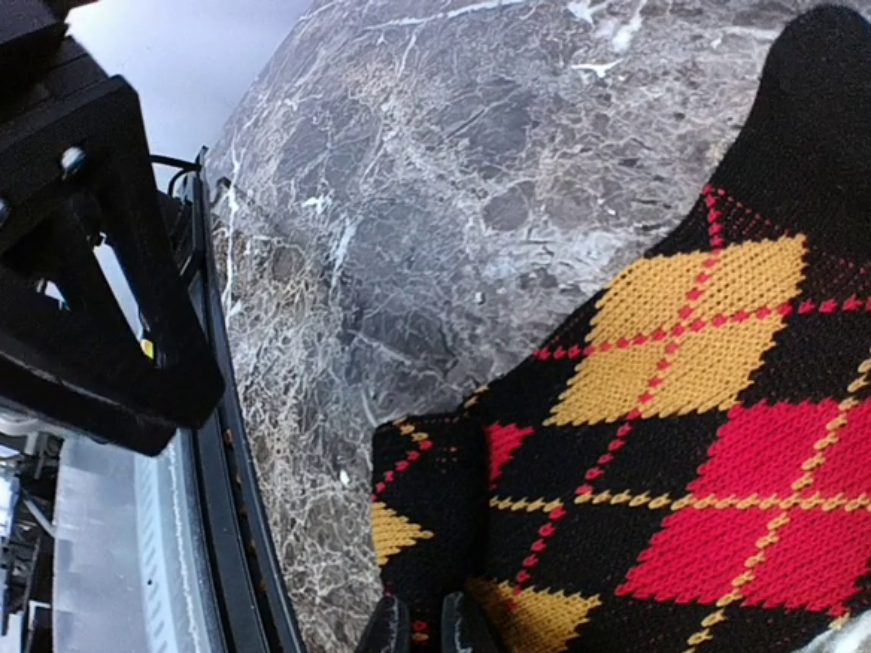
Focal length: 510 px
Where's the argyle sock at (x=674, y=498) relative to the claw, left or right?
Right.
